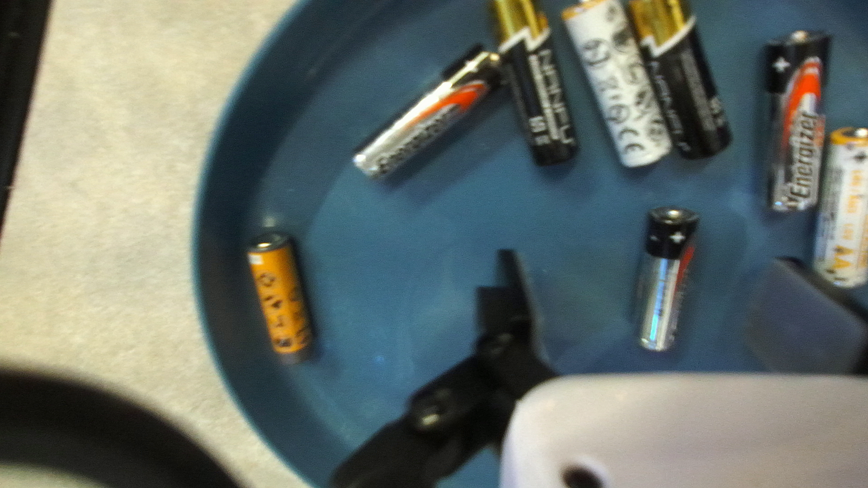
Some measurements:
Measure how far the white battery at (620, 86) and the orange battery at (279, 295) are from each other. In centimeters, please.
12.5
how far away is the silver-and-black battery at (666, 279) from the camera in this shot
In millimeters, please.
157
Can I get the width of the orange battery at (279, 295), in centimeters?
1.5
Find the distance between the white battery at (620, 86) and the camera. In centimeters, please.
12.9
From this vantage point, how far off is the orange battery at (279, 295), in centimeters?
16.5
